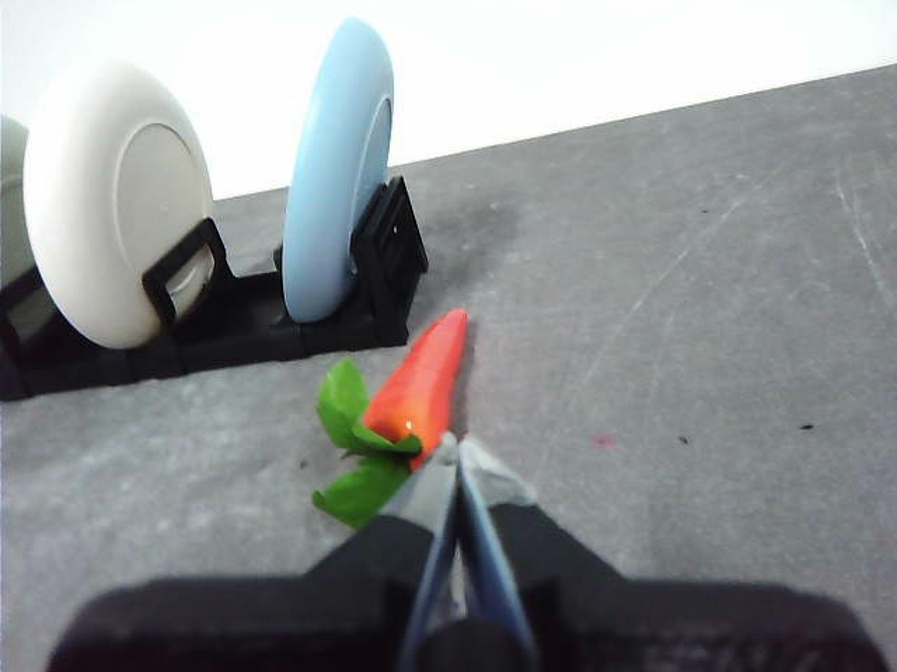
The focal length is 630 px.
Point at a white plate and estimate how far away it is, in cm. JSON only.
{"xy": [117, 175], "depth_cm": 38.6}
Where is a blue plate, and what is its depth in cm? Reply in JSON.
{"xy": [344, 146], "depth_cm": 34.6}
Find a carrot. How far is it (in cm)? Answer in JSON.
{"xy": [412, 405], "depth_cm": 30.9}
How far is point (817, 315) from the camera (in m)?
0.348
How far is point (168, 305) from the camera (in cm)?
44.1
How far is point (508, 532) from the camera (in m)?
0.091
